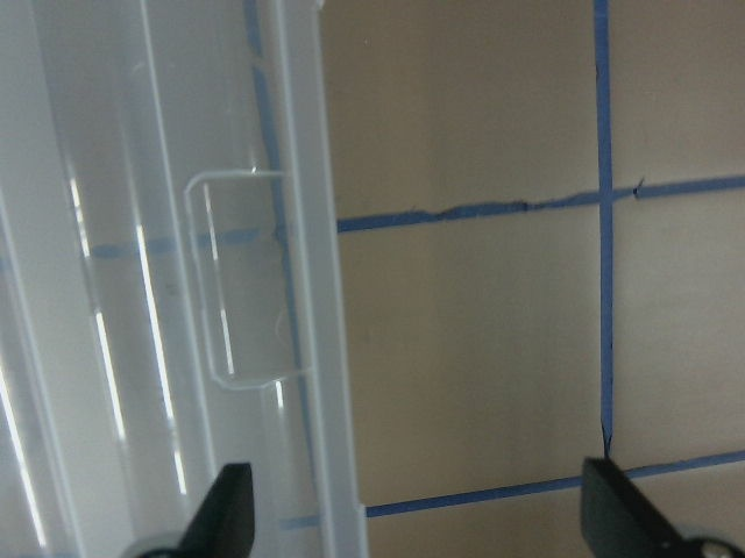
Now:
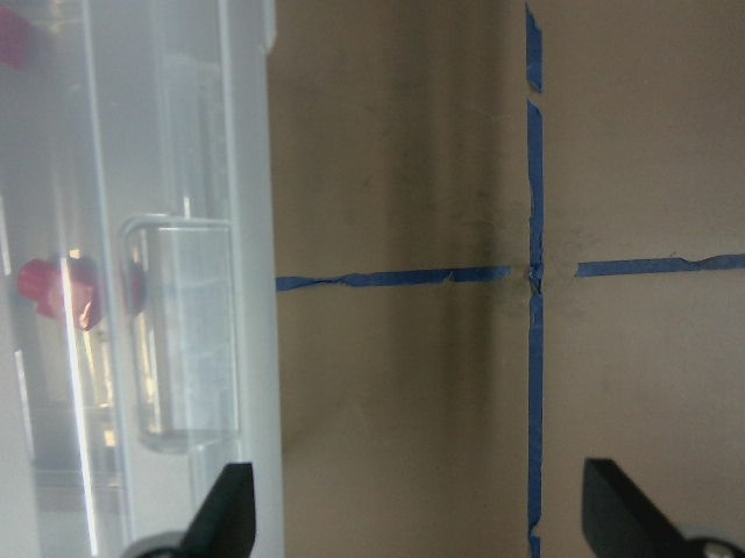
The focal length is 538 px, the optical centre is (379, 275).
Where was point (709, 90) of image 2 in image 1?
[430, 45]
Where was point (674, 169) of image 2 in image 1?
[406, 124]
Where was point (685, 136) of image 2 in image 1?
[412, 92]
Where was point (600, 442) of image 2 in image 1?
[369, 390]
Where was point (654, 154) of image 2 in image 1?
[384, 111]
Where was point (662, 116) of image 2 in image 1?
[388, 74]
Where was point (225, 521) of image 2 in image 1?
on the gripper
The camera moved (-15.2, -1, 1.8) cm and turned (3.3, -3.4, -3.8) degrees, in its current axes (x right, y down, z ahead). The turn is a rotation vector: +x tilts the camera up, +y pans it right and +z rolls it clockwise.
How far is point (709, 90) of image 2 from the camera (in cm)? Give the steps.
Same point in image 1: (430, 45)
Lens distortion: small
With the camera's turn undone = (430, 45) rotated by (-3.3, 3.4, 3.8) degrees = (475, 84)
Parallax in x = 475 - 709 = -234 px
Pixels from centre = 475 - 379 = 96 px
Depth = (focal length * move right - pixels from centre * move ahead) / parallax = (538 * (-15.2) - 96 * 1.8) / (-234) = (-8177.6 - 172.8) / (-234) = -8350.4 / (-234) = 35.7 cm
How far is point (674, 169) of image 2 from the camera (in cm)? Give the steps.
Same point in image 1: (406, 124)
Lens distortion: small
With the camera's turn undone = (406, 124) rotated by (-3.3, 3.4, 3.8) degrees = (446, 159)
Parallax in x = 446 - 674 = -228 px
Pixels from centre = 446 - 379 = 67 px
Depth = (focal length * move right - pixels from centre * move ahead) / parallax = (538 * (-15.2) - 67 * 1.8) / (-228) = (-8177.6 - 120.6) / (-228) = -8298.2 / (-228) = 36.4 cm
